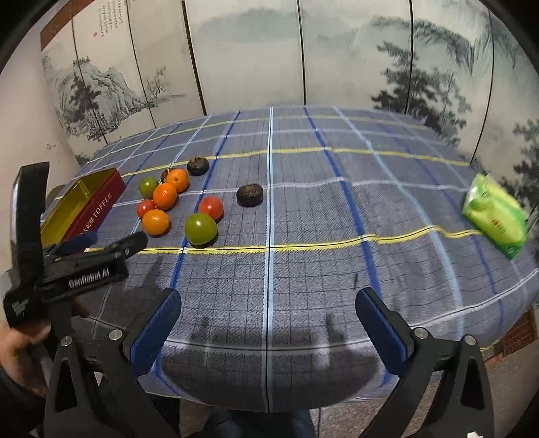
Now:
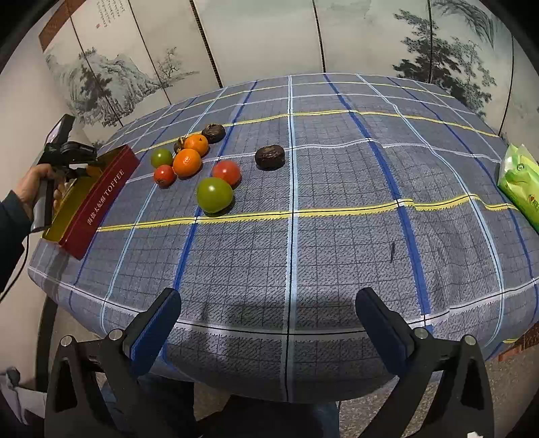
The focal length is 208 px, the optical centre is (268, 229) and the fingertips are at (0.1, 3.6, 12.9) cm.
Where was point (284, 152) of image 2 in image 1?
[262, 191]
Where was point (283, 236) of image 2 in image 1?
[261, 268]
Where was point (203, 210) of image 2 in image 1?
[190, 242]
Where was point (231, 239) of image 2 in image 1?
[215, 269]
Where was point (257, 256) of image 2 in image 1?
[238, 285]
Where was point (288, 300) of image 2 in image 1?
[266, 322]
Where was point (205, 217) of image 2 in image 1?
[192, 248]
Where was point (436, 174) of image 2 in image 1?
[400, 209]
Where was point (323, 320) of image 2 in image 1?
[296, 338]
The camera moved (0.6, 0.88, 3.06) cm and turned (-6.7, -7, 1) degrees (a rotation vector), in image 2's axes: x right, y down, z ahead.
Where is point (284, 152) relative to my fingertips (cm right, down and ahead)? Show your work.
Match in image 1: (262, 191)
Lens distortion: too large to triangulate
Depth ~ 23.5 cm
Right of the camera ~ 1.9 cm
Down from the camera ~ -9.1 cm
Offset = (right, down, depth) - fingertips = (1.9, -9.1, 23.5) - (0.1, 3.6, 12.9) = (1.8, -12.7, 10.6) cm
Between the fingers? no
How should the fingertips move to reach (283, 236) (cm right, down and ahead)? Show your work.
Match in image 1: (261, 268)
Lens distortion: small
Corrected for the turn = (261, 268) rotated by (6.7, 7, -1) degrees = (287, 243)
Shift in y = 243 - 236 = 7 px, too small to triangulate
Depth ~ 18.4 cm
Right of the camera = (x - centre x) * depth / focal length = (283 - 268) * 18.4 / 208 = 1.3 cm
Down from the camera = (y - centre y) * depth / focal length = (236 - 229) * 18.4 / 208 = 0.6 cm
Offset = (right, down, depth) - fingertips = (1.3, 0.6, 18.4) - (0.1, 3.6, 12.9) = (1.2, -3.0, 5.5) cm
Between the fingers? no
